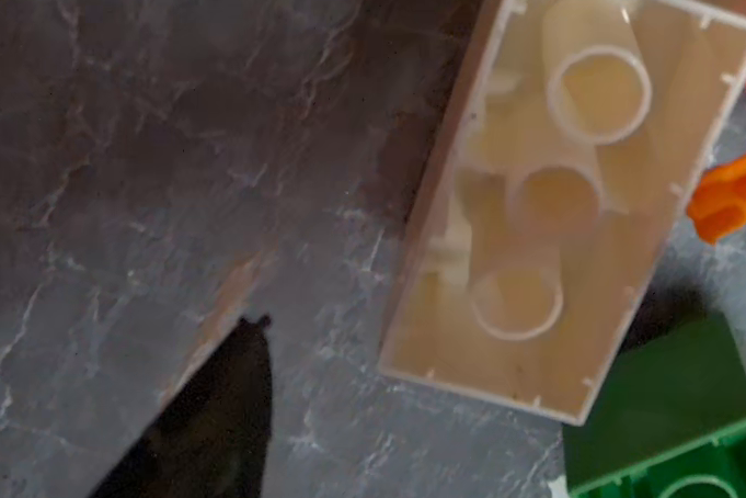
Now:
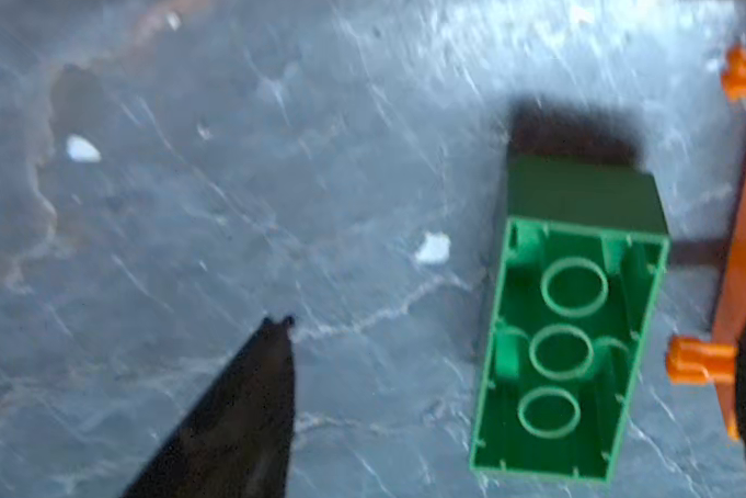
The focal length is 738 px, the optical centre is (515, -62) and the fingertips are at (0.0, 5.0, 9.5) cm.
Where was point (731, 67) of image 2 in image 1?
[693, 212]
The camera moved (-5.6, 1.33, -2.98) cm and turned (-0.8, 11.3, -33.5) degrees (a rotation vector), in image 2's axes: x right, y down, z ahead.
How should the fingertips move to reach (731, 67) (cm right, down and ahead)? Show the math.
In image 1: (693, 212)
Lens distortion: small
Corrected for the turn = (693, 212) rotated by (0.8, -11.3, 33.5) degrees = (377, 210)
Shift in x = 377 - 731 = -354 px
Pixels from centre = 377 - 515 = -138 px
Depth = (focal length * move right - pixels from centre * move ahead) / shift = (738 * (-5.6) - (-138) * (-2.98)) / (-354) = (-4132.8 - 411.24) / (-354) = -4544.04 / (-354) = 12.8 cm
Right of the camera = (x - centre x) * depth / focal length = (731 - 515) * 12.8 / 738 = 3.7 cm
Down from the camera = (y - centre y) * depth / focal length = (67 - (-62)) * 12.8 / 738 = 2.2 cm
Offset = (right, down, depth) - fingertips = (3.7, 2.2, 12.8) - (0.0, 5.0, 9.5) = (3.7, -2.8, 3.3) cm
Between the fingers? no
